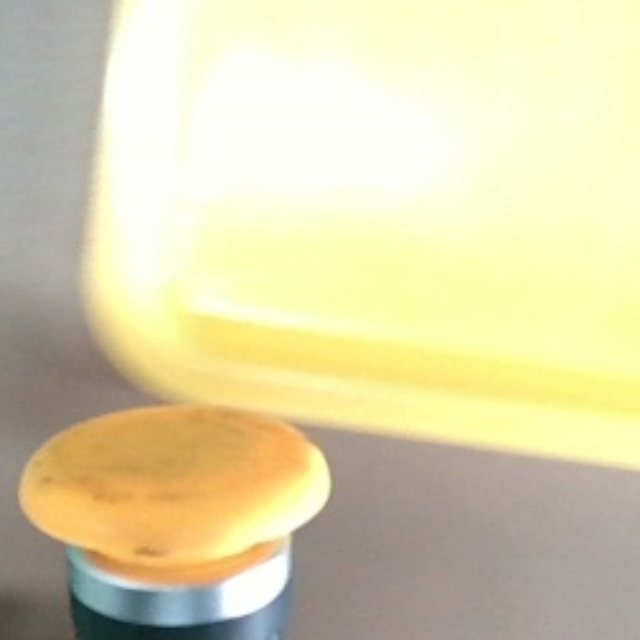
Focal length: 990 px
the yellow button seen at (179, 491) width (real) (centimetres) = 4.0
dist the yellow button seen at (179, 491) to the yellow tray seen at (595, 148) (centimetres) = 23.5
